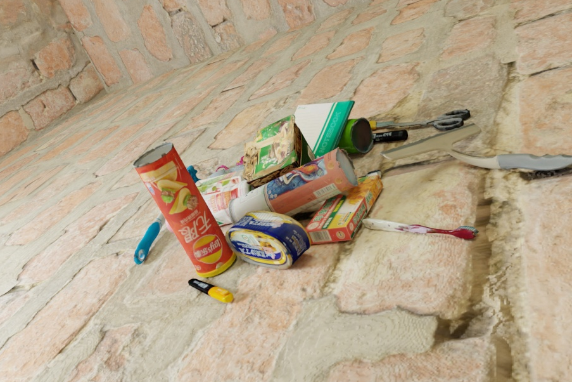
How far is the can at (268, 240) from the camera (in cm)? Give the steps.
Edge pixels: (228, 230), (308, 248)
Physical size across the view ≈ 12.5 cm
Size in pixels = √((308 - 228)² + (248 - 230)²) = 82 px
Focal length ≈ 580 px
Depth = focal length × physical size / size in pixels = 580 × 12.5 / 82 = 88.4 cm
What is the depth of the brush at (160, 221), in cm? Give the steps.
Edge pixels: (195, 169), (134, 262)
Physical size across the view ≈ 22.9 cm
Size in pixels = √((195 - 134)² + (262 - 169)²) = 111 px
Depth = focal length × physical size / size in pixels = 580 × 22.9 / 111 = 119.7 cm
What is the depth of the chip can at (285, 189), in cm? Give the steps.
Edge pixels: (231, 221), (352, 162)
Physical size across the view ≈ 22.0 cm
Size in pixels = √((352 - 231)² + (221 - 162)²) = 135 px
Depth = focal length × physical size / size in pixels = 580 × 22.0 / 135 = 94.5 cm
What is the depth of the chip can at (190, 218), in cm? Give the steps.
Edge pixels: (150, 149), (220, 273)
Physical size across the view ≈ 22.4 cm
Size in pixels = √((220 - 150)² + (273 - 149)²) = 142 px
Depth = focal length × physical size / size in pixels = 580 × 22.4 / 142 = 91.5 cm
